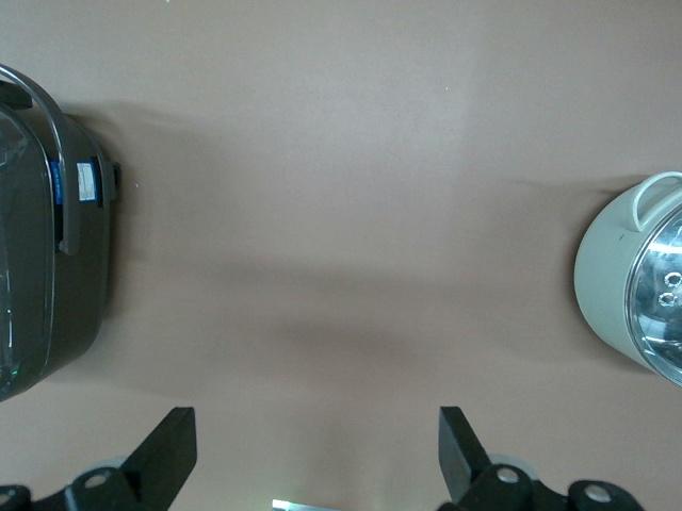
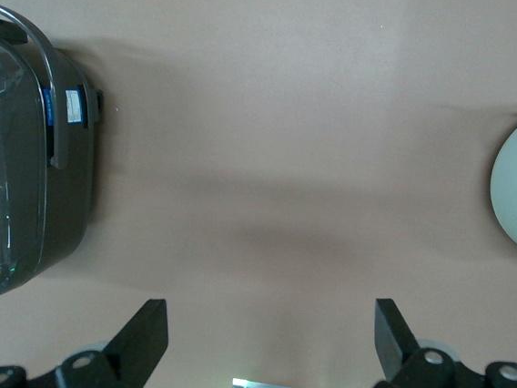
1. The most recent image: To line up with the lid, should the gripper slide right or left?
left
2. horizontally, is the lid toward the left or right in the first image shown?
left
